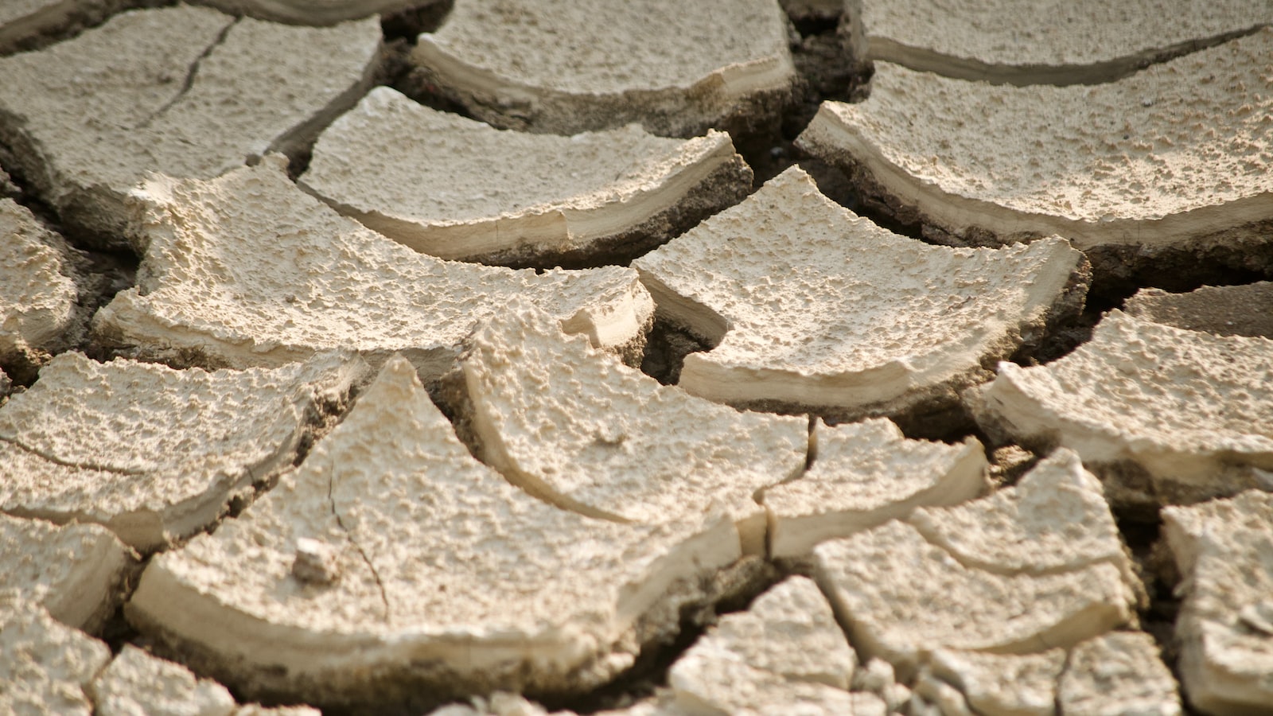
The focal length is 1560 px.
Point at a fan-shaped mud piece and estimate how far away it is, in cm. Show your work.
Position in the image: (422, 576)
Edge pixels: (142, 576), (737, 556)
Span in pixels = √((737 − 142)² + (576 − 556)²) = 595 px
True span ≈ 16.0 cm
Distance from the camera = focal length × true span ÷ span in pixels = 1560 × 16.0 ÷ 595 = 41.9 cm
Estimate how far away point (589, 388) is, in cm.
48.8
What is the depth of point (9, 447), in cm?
48.5
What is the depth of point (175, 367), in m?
0.519
